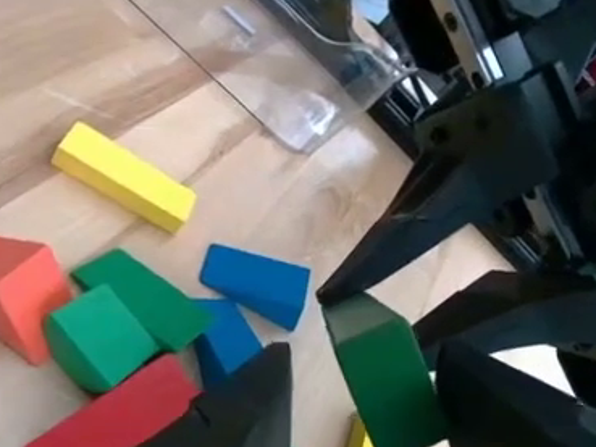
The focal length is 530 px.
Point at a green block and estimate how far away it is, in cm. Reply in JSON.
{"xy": [170, 315], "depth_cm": 24.4}
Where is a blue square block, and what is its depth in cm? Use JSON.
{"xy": [226, 346], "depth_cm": 25.9}
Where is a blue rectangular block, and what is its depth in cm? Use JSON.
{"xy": [259, 281], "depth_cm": 30.1}
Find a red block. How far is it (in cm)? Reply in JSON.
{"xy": [144, 404], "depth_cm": 21.5}
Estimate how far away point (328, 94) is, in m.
0.479
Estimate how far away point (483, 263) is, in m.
0.528
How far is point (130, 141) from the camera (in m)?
0.306
